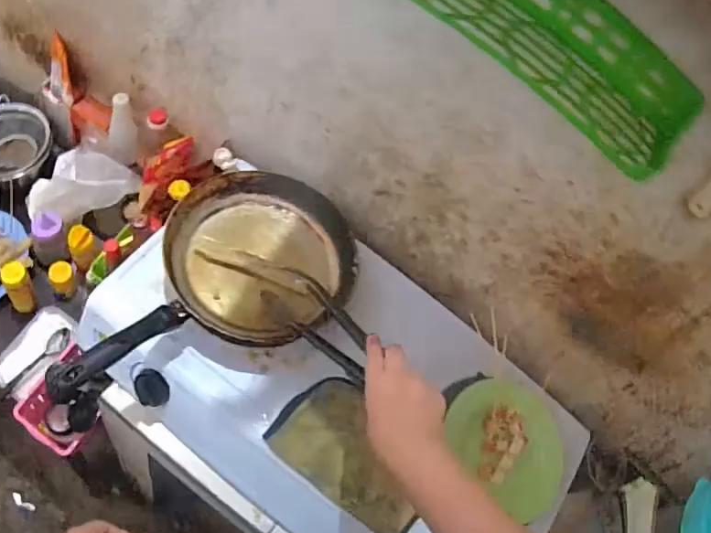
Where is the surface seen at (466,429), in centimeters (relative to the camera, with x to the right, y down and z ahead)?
(15.6, 21.2, 73.0)

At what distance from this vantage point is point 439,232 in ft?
2.667

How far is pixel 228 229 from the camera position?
2.521 ft

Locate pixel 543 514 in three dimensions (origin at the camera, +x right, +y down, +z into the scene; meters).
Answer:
(0.278, 0.324, 0.696)

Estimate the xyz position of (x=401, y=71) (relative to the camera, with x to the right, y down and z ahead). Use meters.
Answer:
(0.066, -0.236, 0.659)

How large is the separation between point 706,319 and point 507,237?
0.305 m

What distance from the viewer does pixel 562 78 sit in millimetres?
493

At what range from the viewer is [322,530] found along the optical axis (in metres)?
0.655

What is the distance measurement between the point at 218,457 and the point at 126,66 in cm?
70.1

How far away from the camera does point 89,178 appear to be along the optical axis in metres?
0.948

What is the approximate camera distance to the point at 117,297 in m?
0.685

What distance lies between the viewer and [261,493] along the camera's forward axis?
670 mm

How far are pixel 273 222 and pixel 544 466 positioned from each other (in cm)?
51.4

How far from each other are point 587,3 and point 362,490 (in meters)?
0.607

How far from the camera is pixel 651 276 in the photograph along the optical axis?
2.144ft

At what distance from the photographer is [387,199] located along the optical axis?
2.691 feet
